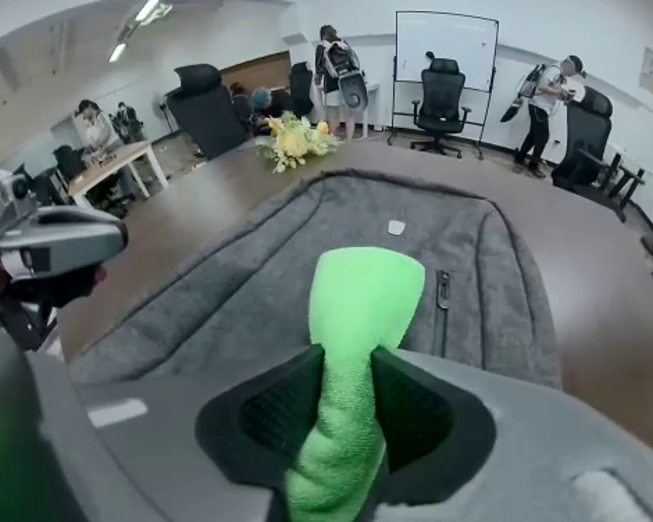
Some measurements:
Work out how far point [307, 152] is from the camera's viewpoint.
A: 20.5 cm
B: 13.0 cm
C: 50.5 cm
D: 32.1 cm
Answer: C
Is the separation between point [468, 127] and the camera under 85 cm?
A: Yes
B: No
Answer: B
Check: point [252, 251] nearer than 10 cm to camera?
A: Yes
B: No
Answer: B
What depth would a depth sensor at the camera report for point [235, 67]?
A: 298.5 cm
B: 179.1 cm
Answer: A
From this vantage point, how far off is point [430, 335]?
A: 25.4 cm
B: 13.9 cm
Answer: B
